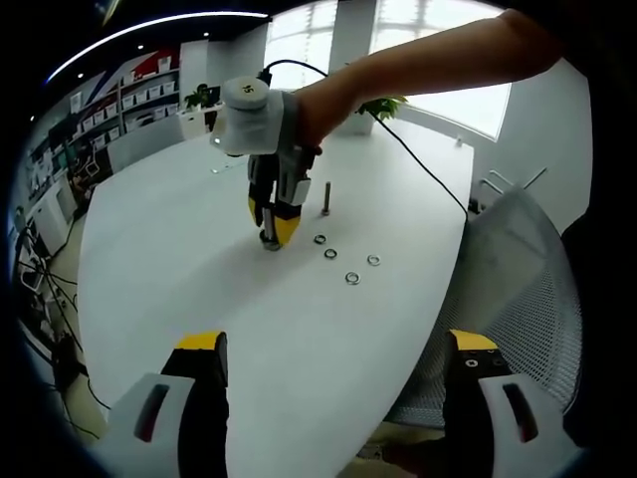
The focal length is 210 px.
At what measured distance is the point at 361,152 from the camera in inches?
27.06

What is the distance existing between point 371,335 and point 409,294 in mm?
81

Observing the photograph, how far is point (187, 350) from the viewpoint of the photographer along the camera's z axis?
3.00 inches

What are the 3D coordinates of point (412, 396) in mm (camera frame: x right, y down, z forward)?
(82, 151, 157)

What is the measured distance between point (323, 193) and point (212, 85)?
16.685ft

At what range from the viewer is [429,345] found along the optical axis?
20.9cm

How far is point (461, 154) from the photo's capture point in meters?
1.00

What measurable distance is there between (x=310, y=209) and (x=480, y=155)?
2437mm

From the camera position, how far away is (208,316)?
202 millimetres

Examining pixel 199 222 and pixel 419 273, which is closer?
pixel 419 273

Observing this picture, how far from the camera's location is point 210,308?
21.0 cm

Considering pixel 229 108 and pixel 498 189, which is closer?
pixel 229 108

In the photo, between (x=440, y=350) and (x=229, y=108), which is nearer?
(x=229, y=108)

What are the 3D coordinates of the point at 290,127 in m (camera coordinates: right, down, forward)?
(-0.037, -0.108, 0.173)

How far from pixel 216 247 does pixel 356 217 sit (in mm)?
242

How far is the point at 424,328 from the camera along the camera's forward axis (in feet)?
0.72

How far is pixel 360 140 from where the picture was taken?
833 mm

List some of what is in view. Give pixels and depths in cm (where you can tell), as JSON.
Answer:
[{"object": "small bolt", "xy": [326, 197], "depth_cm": 35.0}, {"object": "mesh chair", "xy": [523, 270]}]
